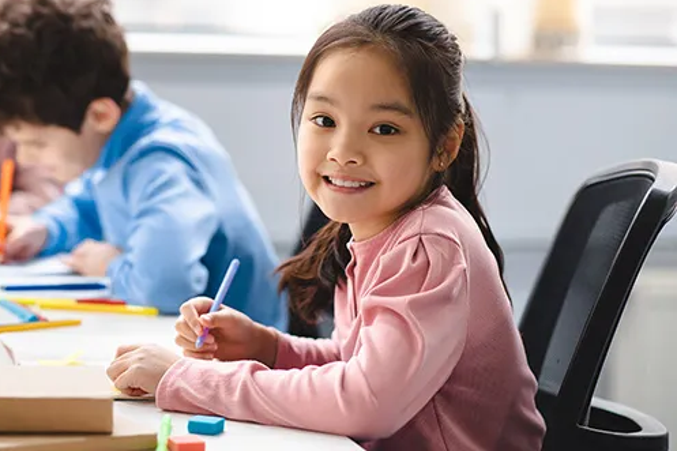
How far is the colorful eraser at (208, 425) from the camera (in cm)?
211.7
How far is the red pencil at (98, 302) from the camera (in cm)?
276.9
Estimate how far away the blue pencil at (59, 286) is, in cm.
288.1
